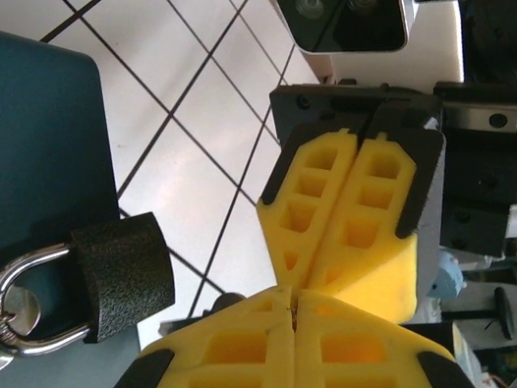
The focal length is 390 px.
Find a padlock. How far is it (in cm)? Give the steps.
Position in the image: (123, 258)
Opposite edges: (53, 246), (97, 341)
Apparent size = sqrt((97 - 53)**2 + (341 - 246)**2) = 105 px
Real size ~ 2.8 cm
Distance = focal length * real size / apparent size = 390 * 2.8 / 105 = 10.4 cm
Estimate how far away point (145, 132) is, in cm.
30.7
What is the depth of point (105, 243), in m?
0.111
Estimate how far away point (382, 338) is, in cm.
6.9
